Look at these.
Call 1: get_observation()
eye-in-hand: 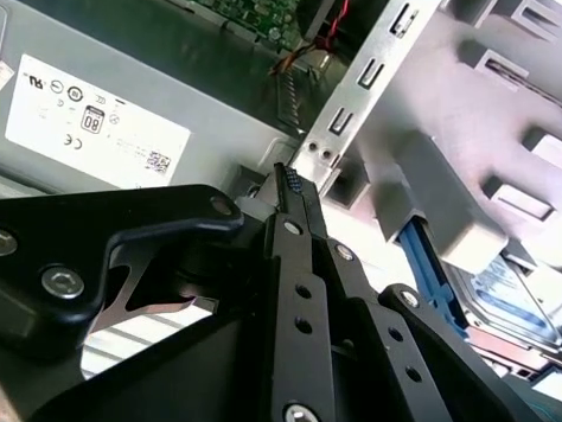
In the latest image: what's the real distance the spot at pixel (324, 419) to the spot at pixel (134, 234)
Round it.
~5 cm.

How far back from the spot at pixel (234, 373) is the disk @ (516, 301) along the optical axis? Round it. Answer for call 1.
~25 cm.

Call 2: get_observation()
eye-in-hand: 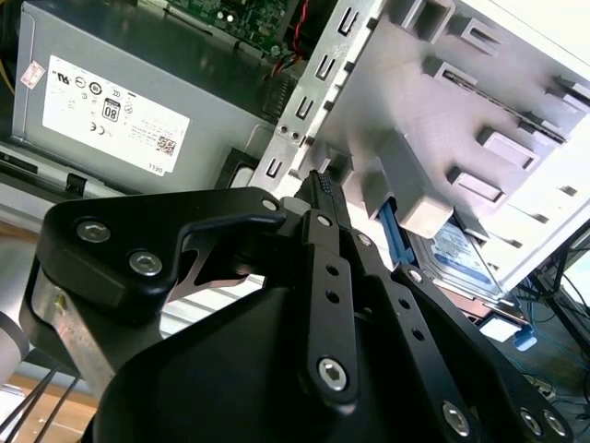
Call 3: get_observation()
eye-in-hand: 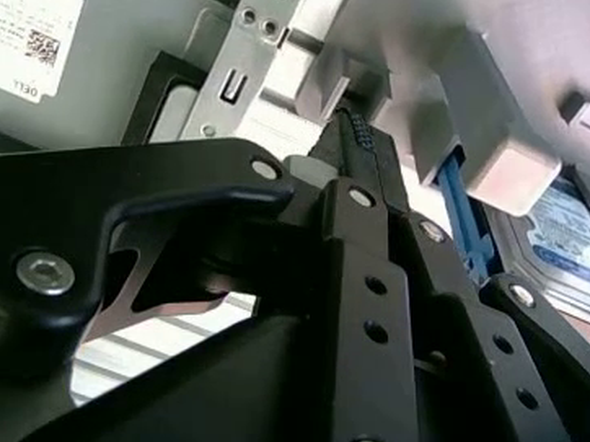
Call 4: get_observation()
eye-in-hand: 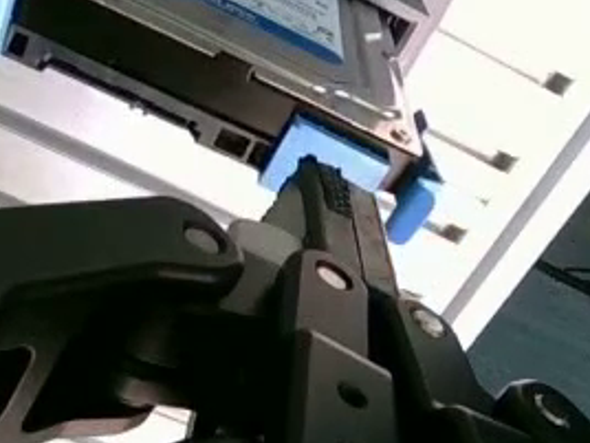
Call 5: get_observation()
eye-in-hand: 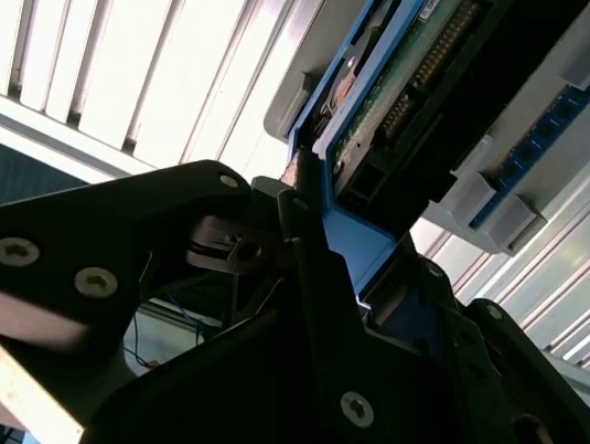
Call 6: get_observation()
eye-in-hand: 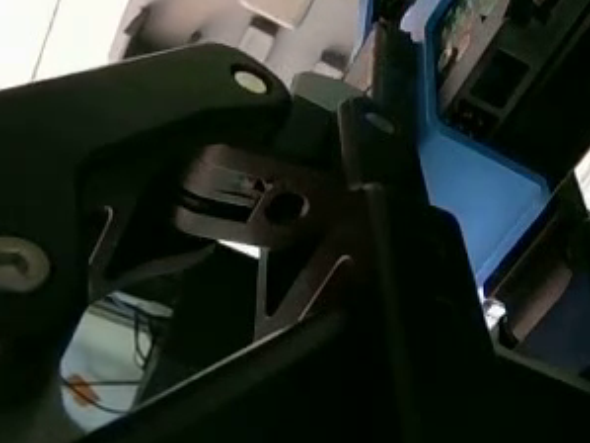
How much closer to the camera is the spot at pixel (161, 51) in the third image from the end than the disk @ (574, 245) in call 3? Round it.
11 cm.

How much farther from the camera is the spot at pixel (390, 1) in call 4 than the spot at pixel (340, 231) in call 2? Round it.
18 cm.

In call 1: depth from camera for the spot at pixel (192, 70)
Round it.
~22 cm.

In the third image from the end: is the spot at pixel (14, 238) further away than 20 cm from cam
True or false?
False.

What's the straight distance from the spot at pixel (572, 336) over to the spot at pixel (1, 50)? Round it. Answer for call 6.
~49 cm.

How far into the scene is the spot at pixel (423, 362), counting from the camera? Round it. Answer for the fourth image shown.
~11 cm.

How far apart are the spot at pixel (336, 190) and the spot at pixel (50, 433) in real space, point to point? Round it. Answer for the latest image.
~5 cm.

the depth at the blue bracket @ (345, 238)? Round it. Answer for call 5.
~13 cm.

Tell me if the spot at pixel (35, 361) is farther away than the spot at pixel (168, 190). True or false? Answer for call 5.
False.

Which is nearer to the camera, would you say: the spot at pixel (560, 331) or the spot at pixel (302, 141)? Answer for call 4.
The spot at pixel (302, 141).

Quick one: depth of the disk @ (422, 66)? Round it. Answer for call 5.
~11 cm.

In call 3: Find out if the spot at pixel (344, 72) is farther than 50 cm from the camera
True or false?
False.

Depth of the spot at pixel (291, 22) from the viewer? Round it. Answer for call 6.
~33 cm.

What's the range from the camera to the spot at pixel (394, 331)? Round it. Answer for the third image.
~9 cm.

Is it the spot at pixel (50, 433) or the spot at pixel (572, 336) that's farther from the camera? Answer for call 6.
The spot at pixel (572, 336).

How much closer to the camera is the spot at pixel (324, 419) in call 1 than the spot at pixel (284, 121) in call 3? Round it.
33 cm.

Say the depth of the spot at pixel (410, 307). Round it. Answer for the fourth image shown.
~13 cm.

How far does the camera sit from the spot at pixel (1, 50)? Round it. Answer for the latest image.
~52 cm.

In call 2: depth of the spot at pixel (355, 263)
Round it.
~11 cm.

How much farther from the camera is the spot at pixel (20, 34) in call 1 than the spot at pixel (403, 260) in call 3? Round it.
7 cm.

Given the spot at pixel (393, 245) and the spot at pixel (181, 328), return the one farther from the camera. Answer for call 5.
The spot at pixel (181, 328).

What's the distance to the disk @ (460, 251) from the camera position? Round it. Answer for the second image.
~33 cm.

